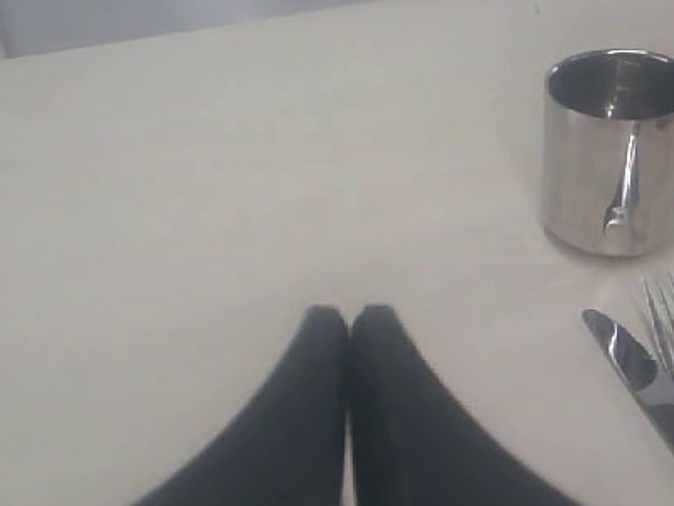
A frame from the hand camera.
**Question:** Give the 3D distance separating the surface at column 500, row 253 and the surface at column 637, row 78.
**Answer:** ~0.109 meters

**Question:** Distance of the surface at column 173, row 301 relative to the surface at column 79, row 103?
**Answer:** ~0.252 meters

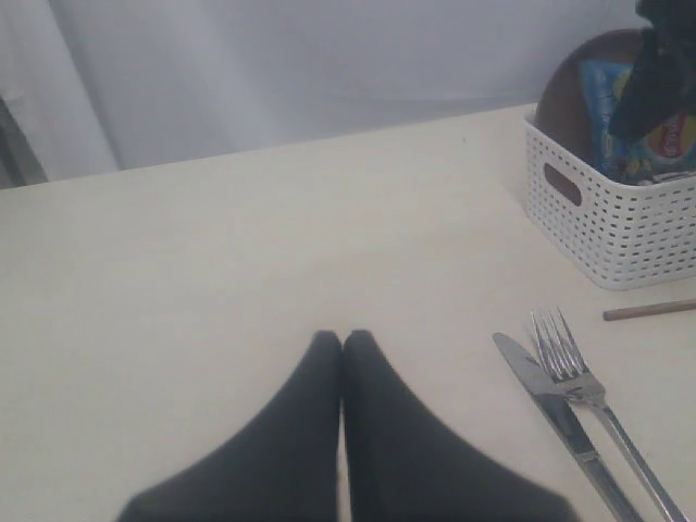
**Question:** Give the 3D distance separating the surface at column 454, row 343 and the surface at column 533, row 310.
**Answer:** ~0.065 meters

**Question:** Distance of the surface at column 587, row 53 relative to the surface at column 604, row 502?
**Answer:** ~0.335 meters

